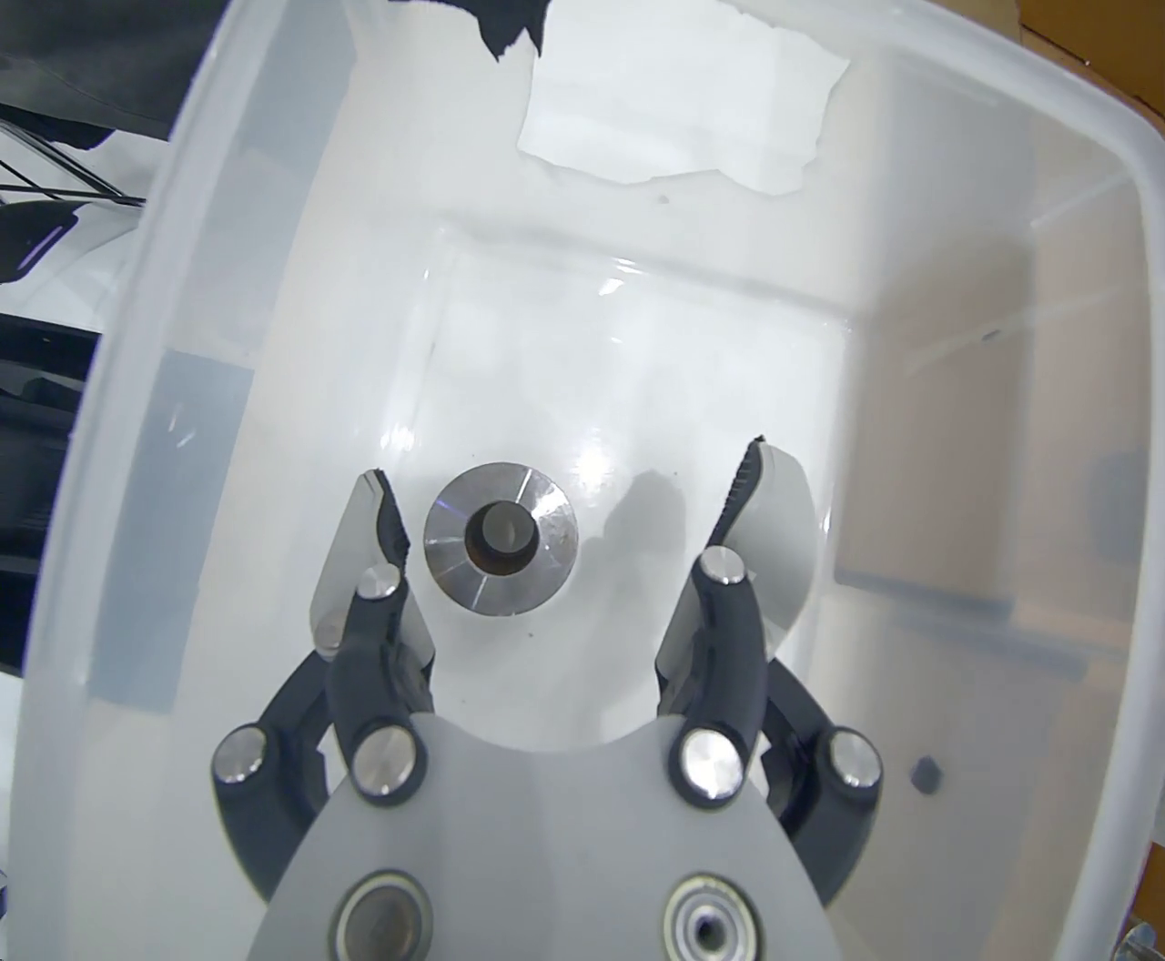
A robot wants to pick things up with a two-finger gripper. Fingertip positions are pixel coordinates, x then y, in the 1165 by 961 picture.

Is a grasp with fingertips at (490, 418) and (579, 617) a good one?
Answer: Yes

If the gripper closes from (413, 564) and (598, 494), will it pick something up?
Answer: Yes

